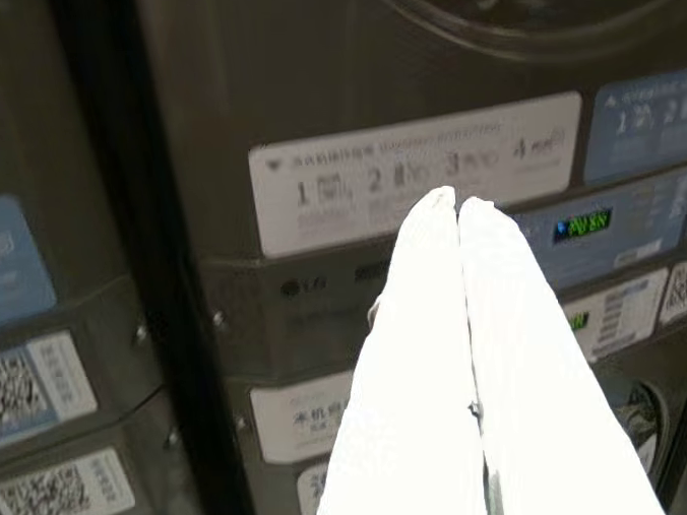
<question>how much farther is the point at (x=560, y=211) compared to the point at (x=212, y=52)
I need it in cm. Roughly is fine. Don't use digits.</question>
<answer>Eighteen centimetres.</answer>
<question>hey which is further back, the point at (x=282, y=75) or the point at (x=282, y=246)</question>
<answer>The point at (x=282, y=246).</answer>
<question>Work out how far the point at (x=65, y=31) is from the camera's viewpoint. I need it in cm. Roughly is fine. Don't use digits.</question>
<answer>Forty-five centimetres.</answer>
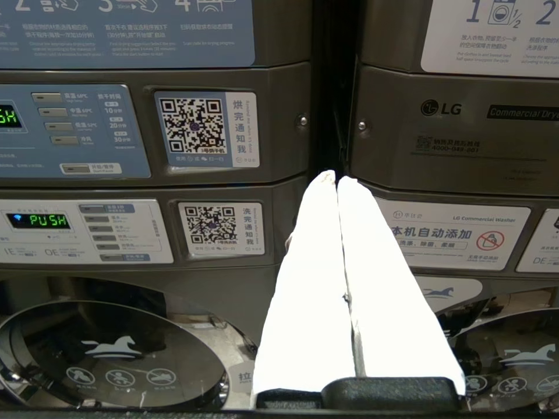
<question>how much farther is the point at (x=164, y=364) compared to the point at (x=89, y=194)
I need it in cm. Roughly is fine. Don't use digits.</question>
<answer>Twenty-six centimetres.</answer>
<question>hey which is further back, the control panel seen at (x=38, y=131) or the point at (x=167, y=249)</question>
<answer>The point at (x=167, y=249).</answer>
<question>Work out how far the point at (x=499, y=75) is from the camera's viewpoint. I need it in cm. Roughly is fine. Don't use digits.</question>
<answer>Thirty-five centimetres.</answer>
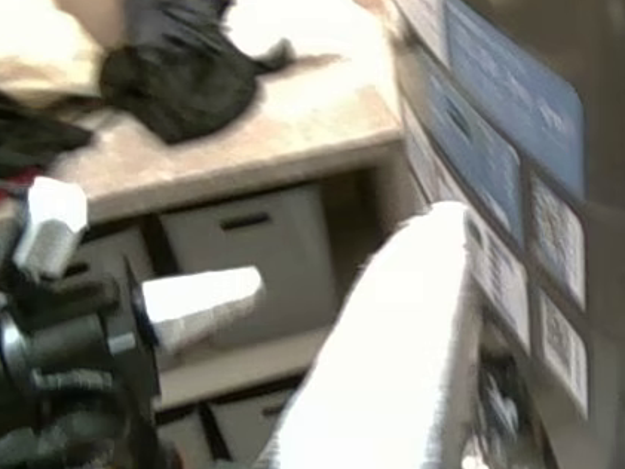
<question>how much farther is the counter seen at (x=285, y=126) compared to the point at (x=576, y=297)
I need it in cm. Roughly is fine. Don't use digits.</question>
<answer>Seventy-two centimetres.</answer>
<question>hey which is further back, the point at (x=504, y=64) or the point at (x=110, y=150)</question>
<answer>The point at (x=110, y=150).</answer>
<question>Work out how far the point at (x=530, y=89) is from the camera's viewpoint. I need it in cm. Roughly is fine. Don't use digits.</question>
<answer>Seventy-seven centimetres.</answer>
